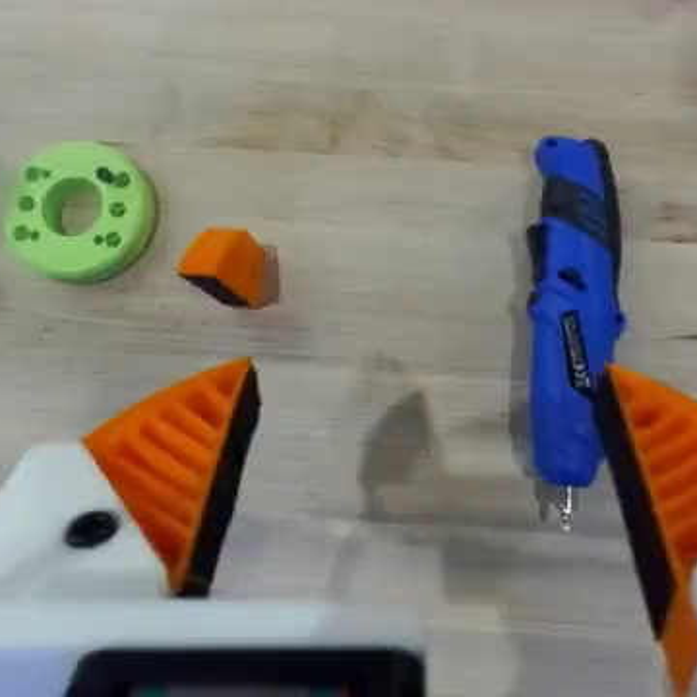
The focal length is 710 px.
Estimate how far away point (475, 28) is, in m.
0.47
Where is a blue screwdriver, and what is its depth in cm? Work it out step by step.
Position in the image: (577, 233)
Edge pixels: (532, 334), (619, 333)
Span in pixels = √((619 − 532)² + (334 − 333)²) = 87 px
Real span ≈ 4.9 cm
Distance from the camera = focal length × real span ÷ span in pixels = 710 × 4.9 ÷ 87 = 40.0 cm
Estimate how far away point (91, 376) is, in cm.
44.0
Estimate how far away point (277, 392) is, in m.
0.43
